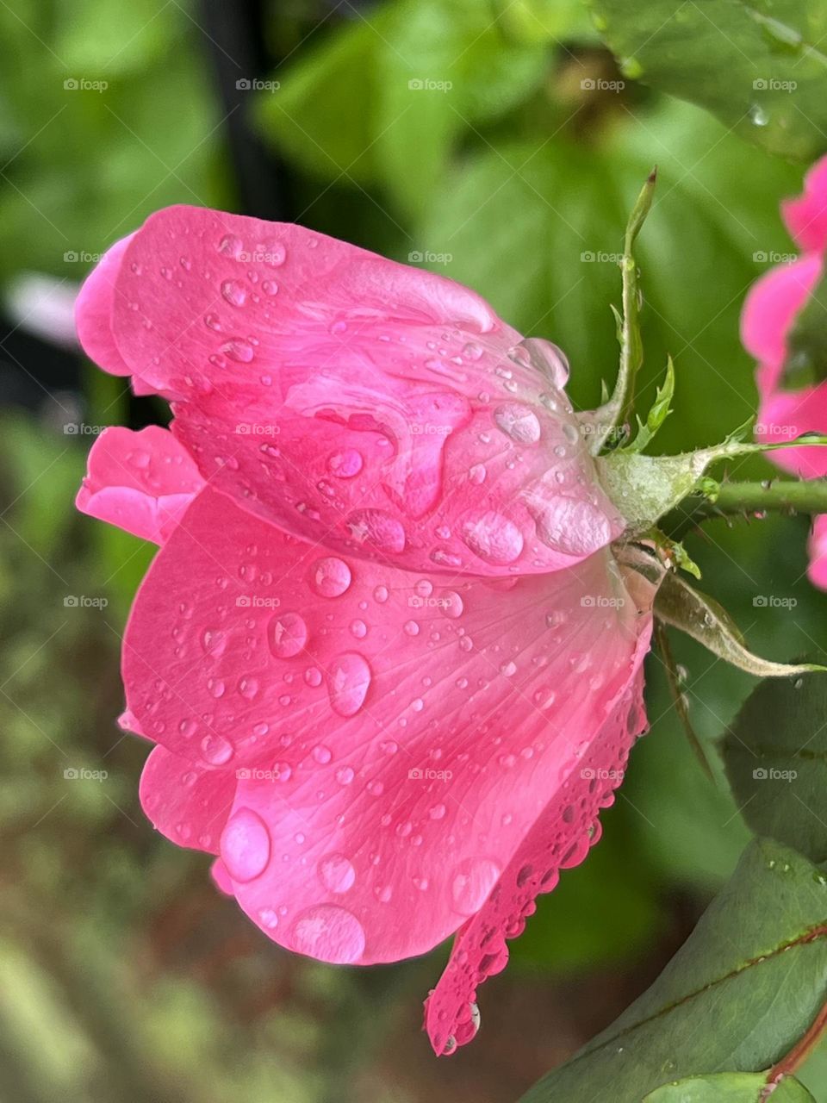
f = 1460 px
[INFO] width across the pink petal located at (x=370, y=718): 0.036 metres
[INFO] the pink petal located at (x=370, y=718) depth: 0.112 metres
[INFO] the small water bead located at (x=245, y=845) range from camera: 0.114 metres
[INFO] lens-to-water droplet on petal located at (x=570, y=524) distance: 0.112 metres
